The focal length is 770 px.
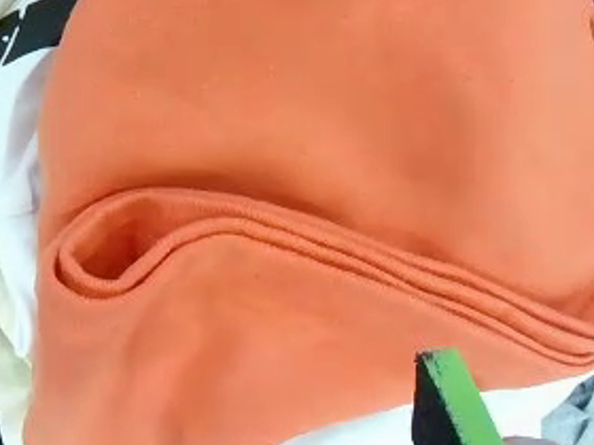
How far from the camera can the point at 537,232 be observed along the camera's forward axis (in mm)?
212

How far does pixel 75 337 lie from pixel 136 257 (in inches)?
1.08

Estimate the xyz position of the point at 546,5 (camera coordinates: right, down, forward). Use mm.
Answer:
(68, -56, 193)

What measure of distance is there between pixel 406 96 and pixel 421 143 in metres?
0.013

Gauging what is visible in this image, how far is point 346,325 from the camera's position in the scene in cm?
21.3

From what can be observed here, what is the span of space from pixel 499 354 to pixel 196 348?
8.8 centimetres

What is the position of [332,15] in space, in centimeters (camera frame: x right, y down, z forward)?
(0.9, -5.1, 18.6)

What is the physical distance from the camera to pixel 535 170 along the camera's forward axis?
0.206 m

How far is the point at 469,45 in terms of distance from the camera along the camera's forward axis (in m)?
0.190

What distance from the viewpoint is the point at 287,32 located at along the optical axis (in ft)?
0.614

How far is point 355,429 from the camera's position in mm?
267

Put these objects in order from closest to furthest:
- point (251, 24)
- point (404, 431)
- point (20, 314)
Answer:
point (251, 24), point (20, 314), point (404, 431)

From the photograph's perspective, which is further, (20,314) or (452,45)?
(20,314)

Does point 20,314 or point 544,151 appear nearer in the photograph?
point 544,151

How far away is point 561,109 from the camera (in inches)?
8.21

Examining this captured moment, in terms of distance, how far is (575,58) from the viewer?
8.40 inches

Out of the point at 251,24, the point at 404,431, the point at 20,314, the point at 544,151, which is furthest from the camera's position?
the point at 404,431

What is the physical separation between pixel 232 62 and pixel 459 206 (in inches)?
2.83

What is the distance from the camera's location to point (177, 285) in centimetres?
19.4

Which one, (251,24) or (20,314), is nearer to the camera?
(251,24)

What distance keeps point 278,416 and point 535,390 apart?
0.119m

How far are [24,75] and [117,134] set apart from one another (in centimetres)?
6.3

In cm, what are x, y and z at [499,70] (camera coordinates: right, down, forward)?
(5.3, -3.8, 19.3)
